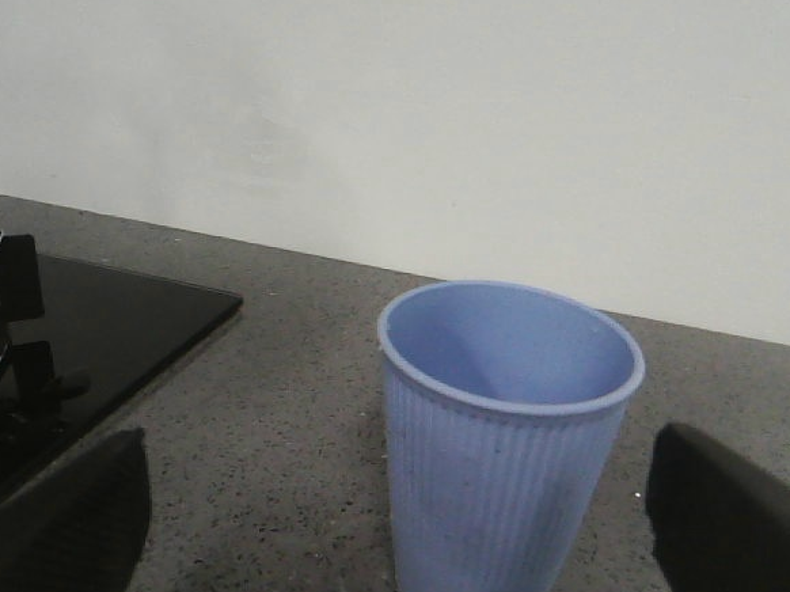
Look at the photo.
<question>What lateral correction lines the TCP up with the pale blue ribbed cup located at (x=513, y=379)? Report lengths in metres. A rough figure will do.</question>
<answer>right: 0.04 metres</answer>
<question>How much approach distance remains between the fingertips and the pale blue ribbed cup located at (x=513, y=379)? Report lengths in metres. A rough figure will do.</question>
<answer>0.12 metres</answer>
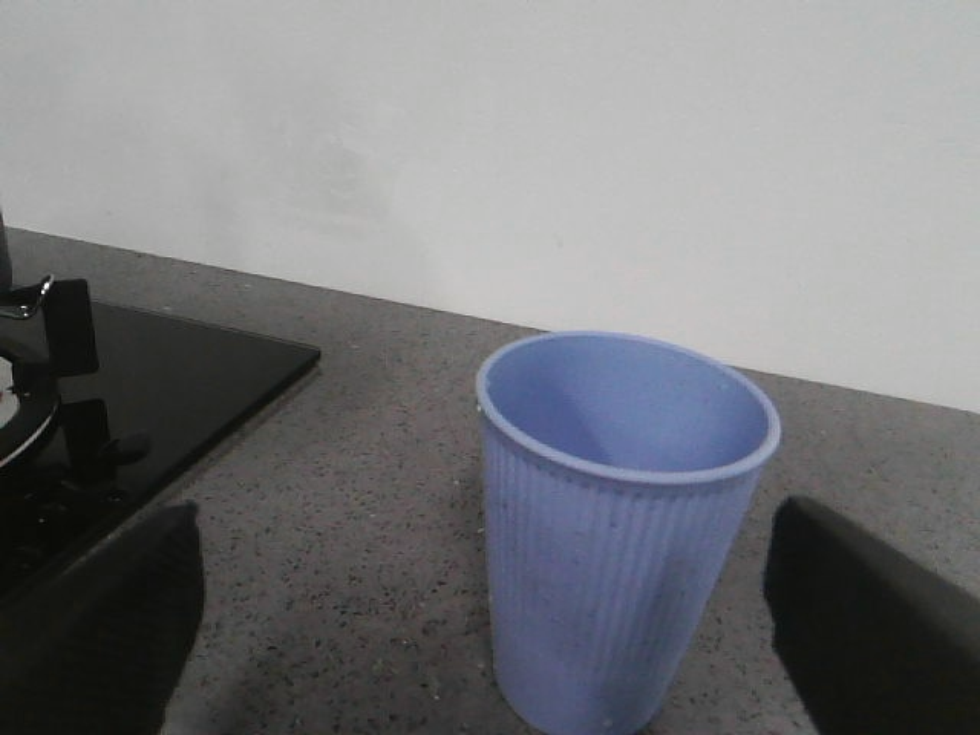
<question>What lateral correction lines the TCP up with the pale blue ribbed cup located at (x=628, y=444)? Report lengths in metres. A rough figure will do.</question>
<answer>right: 0.04 metres</answer>
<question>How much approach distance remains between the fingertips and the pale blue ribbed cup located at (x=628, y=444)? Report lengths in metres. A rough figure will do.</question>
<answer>0.12 metres</answer>
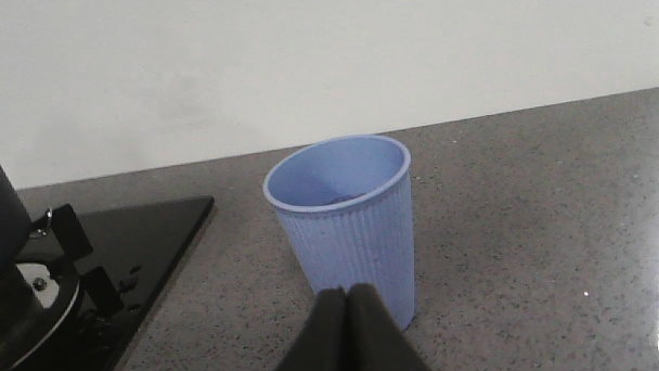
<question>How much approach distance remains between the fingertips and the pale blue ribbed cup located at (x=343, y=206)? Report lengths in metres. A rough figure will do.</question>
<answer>0.14 metres</answer>
